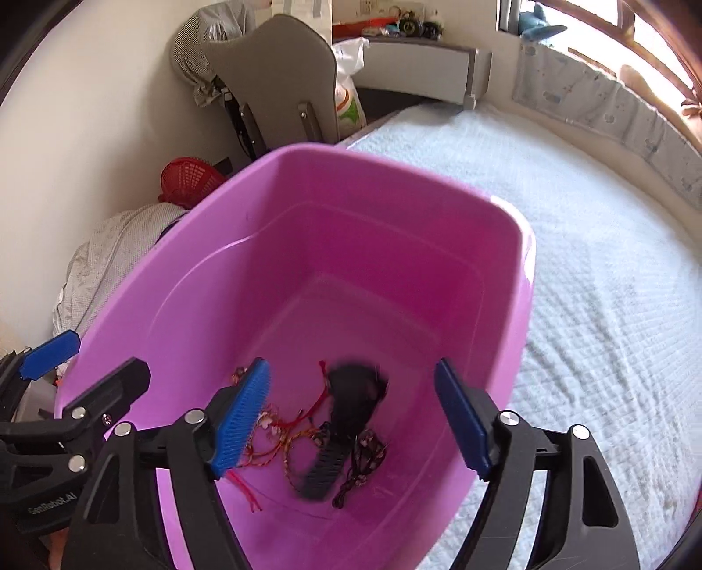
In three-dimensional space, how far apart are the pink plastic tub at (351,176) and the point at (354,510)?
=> 333 millimetres
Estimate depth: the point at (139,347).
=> 175 millimetres
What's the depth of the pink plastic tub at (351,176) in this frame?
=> 230 millimetres
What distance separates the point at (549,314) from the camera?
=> 323 millimetres
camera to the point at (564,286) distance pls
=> 346 millimetres
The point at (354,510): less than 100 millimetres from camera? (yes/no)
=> No
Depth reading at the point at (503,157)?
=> 552 millimetres
